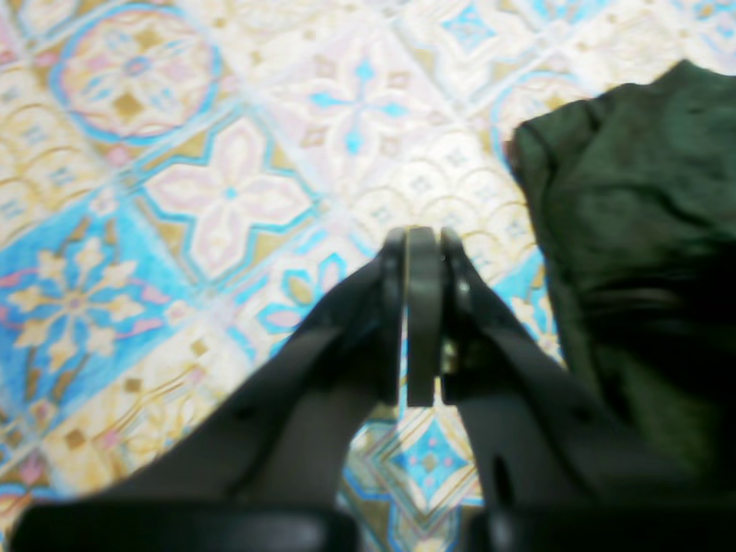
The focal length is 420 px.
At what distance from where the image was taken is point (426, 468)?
0.703ft

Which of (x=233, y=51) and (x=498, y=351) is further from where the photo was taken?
(x=233, y=51)

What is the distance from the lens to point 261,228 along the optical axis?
236mm

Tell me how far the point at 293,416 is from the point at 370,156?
0.665 feet

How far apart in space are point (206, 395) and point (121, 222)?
0.102m

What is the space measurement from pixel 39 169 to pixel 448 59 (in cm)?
23.7

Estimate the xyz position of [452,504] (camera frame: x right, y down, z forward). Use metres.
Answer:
(0.044, 0.119, 0.211)

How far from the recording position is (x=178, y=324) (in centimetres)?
22.6

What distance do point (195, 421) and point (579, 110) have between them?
0.889 feet

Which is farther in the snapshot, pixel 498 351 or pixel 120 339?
pixel 120 339

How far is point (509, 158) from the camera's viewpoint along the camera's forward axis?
0.804ft

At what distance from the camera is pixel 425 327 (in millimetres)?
92

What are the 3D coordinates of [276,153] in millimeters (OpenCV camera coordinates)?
(-50, -69, 245)

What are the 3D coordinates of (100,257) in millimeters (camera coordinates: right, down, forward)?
(-136, -9, 233)

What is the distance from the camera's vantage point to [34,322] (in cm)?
22.7

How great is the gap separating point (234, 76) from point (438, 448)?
24.0 centimetres

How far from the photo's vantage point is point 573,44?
262 mm

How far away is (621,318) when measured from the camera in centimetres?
20.6

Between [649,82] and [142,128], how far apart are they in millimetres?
314

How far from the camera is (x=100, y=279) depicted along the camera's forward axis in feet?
0.757

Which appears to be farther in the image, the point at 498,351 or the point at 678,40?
the point at 678,40
